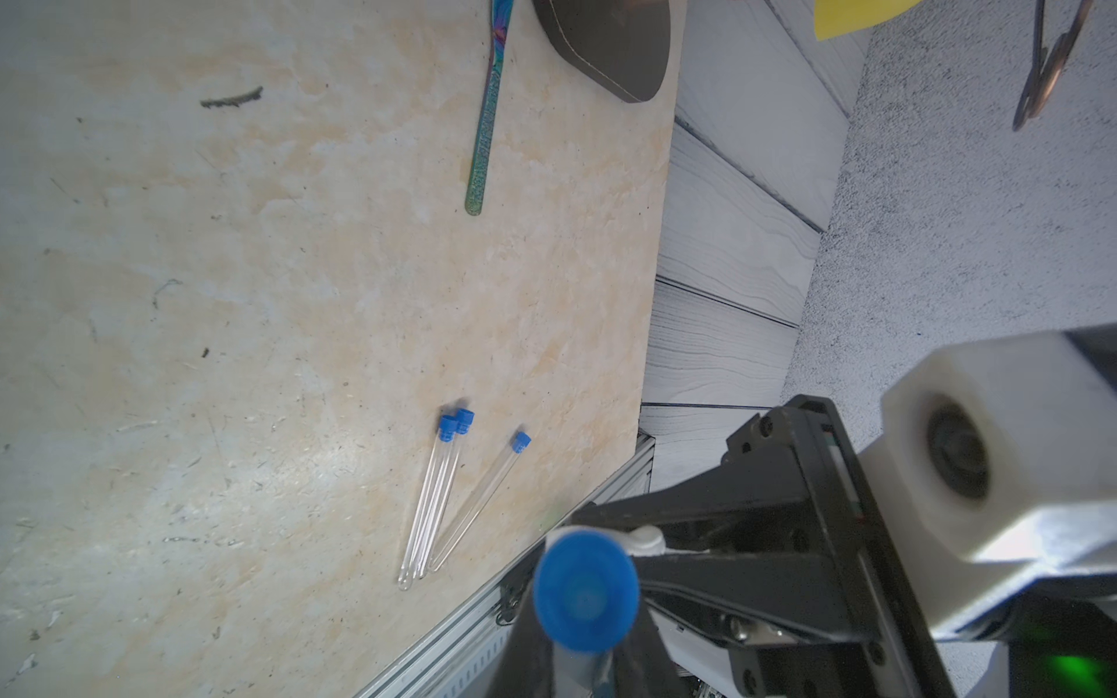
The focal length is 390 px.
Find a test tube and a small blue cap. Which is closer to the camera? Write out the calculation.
Test tube: pixel (483, 492), depth ≈ 43.1 cm
Small blue cap: pixel (607, 604), depth ≈ 7.3 cm
Comparison: 7.3 < 43.1
Closer to the camera: small blue cap
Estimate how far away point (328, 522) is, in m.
0.30
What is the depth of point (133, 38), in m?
0.17
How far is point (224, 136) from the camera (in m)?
0.20
